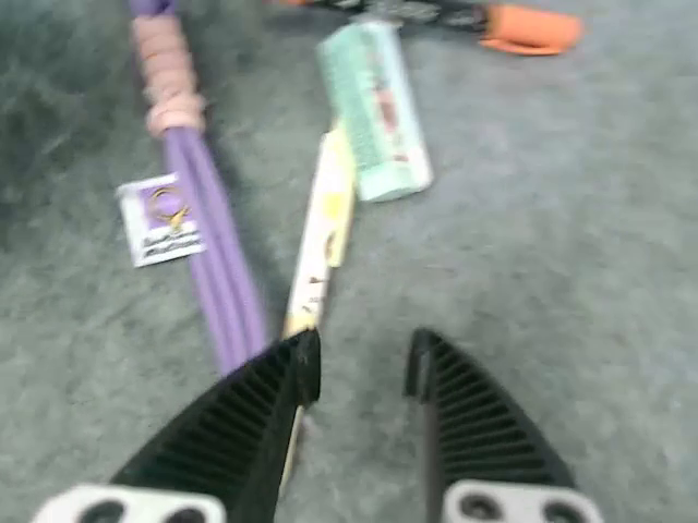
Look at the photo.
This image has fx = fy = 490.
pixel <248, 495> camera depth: 79 millimetres
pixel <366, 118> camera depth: 170 millimetres
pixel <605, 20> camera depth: 221 millimetres
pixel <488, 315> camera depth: 192 millimetres
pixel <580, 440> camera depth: 194 millimetres
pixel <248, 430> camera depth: 92 millimetres
